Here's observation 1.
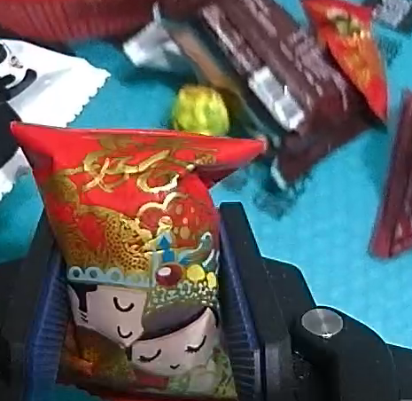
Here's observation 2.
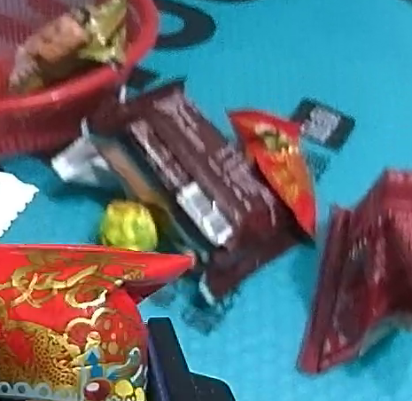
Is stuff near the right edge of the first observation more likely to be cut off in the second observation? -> no
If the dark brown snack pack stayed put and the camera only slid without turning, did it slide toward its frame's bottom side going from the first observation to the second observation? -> no
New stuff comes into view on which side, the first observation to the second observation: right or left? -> right
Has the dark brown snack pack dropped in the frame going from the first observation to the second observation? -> yes
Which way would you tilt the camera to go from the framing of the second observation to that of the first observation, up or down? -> down
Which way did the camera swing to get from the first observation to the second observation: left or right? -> right
